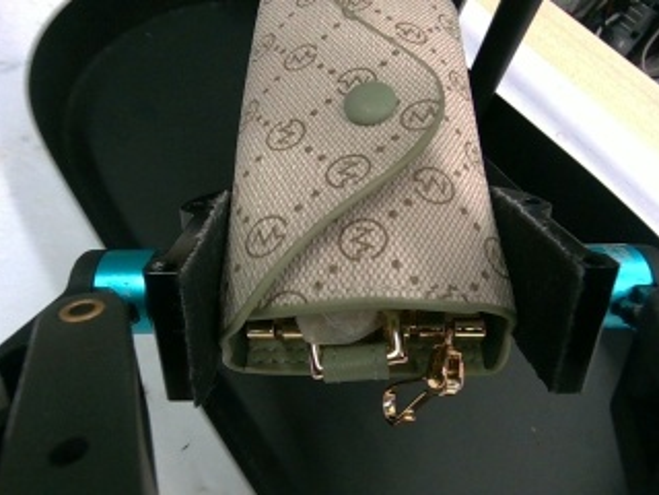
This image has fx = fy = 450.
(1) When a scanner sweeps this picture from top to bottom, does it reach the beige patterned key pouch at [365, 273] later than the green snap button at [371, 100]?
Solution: yes
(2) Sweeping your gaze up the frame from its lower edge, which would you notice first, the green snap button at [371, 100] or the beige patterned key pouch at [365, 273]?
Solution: the beige patterned key pouch
